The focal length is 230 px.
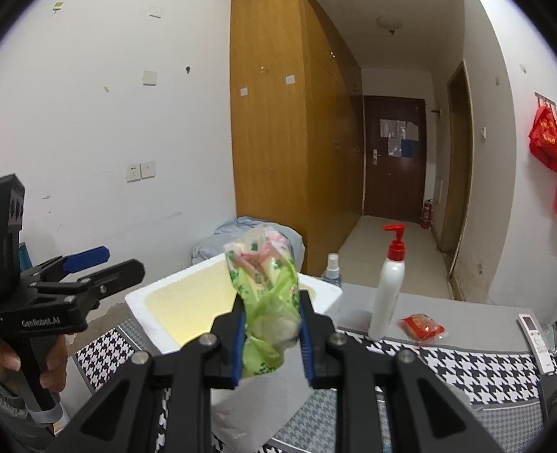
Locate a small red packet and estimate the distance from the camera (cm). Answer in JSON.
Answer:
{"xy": [422, 327], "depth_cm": 31.6}

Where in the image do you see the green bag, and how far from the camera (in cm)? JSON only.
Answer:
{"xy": [268, 301], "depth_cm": 10.2}

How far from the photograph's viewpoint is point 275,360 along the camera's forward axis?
0.306ft

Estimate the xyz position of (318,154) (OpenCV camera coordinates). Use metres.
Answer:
(0.283, -0.503, 1.527)

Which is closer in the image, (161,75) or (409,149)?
(161,75)

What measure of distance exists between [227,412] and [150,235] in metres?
1.21

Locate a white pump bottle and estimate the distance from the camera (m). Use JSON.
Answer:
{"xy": [389, 286], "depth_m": 0.302}

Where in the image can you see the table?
[495,360]

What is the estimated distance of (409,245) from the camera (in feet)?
8.20

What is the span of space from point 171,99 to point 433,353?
1.52 m

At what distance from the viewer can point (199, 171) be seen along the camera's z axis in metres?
1.37

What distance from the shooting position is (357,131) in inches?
111.24

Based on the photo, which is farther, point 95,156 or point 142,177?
point 142,177

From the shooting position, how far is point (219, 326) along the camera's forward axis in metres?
0.08

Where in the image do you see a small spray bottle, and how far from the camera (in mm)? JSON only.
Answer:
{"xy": [332, 269], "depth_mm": 383}

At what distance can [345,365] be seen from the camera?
2.35 inches

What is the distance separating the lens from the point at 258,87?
1354mm

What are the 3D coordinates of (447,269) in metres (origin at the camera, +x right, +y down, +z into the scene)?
(1.765, 0.416, 1.857)

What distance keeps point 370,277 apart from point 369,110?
108.71 inches

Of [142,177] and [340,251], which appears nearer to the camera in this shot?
[142,177]

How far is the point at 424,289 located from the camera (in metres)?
1.62

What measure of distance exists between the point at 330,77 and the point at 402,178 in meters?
2.31
